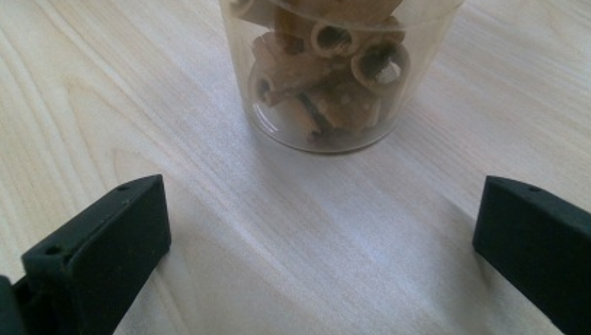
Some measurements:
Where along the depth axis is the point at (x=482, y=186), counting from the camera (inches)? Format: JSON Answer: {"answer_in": 4.1}
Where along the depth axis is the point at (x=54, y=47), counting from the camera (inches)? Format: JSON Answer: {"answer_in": 5.2}
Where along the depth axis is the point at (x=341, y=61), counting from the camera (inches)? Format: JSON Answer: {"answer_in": 3.1}
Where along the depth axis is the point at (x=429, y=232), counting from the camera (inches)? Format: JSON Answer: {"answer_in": 3.8}
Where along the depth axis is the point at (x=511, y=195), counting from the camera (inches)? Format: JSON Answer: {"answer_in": 2.8}
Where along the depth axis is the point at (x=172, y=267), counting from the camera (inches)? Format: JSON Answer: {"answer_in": 3.6}
